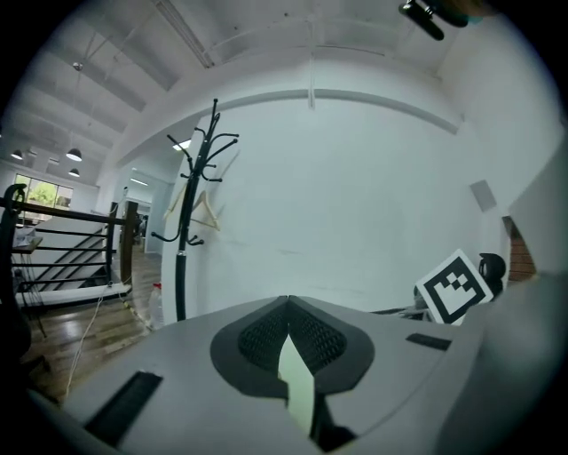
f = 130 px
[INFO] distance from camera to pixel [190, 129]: 46 in
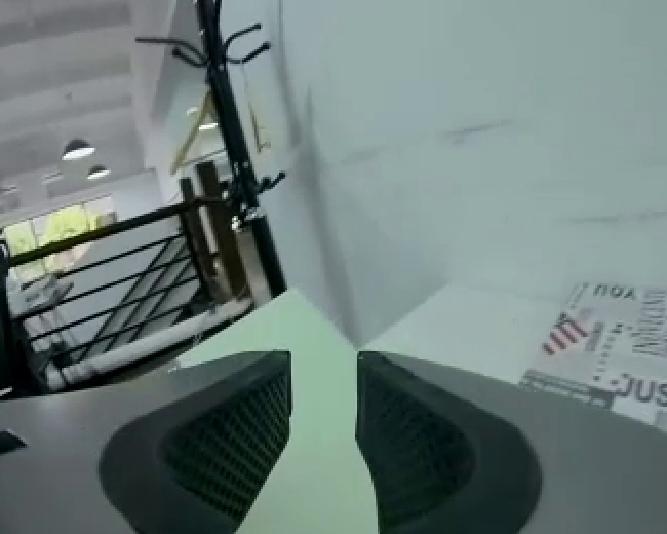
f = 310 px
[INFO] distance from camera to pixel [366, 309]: 36 in
